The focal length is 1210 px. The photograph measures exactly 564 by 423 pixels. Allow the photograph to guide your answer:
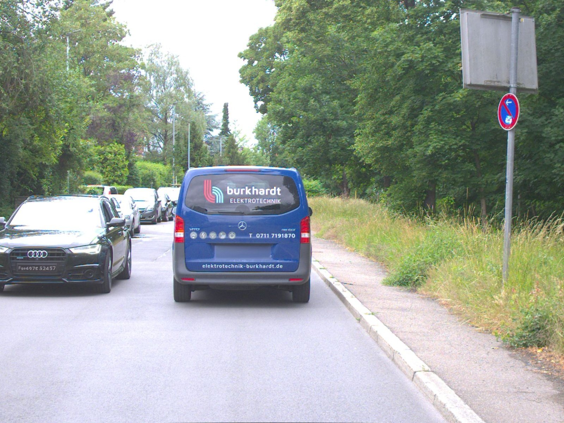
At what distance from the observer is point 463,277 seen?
16.3m

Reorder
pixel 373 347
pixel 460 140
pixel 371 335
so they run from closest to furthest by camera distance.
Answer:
pixel 373 347 < pixel 371 335 < pixel 460 140

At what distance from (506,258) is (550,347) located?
4845mm

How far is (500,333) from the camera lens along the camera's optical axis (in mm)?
12645

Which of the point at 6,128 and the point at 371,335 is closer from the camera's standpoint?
the point at 371,335

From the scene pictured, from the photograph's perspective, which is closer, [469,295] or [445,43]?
[469,295]

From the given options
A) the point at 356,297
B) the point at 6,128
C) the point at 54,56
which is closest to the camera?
the point at 356,297

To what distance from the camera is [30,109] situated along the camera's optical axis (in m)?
38.4

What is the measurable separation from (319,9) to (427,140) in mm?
5692

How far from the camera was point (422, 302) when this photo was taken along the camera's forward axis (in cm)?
1654

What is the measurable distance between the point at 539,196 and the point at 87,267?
30.4 metres

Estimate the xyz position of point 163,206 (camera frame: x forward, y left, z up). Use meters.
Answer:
(53.75, 5.30, 0.24)

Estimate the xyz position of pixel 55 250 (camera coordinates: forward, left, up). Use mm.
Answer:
(17272, 3241, -556)

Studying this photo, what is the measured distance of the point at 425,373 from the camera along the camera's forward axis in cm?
969

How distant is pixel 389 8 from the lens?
37975 millimetres

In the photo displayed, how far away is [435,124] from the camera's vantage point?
118ft

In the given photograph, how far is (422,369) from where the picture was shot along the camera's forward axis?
1003cm

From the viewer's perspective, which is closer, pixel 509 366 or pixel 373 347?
pixel 509 366

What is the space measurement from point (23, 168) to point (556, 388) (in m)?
30.4

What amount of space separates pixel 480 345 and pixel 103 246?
758cm

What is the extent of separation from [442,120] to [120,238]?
19.1 meters

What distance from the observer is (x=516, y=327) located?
40.8ft

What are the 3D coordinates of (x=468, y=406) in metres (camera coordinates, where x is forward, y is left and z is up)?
(8.36, -1.29, -1.33)
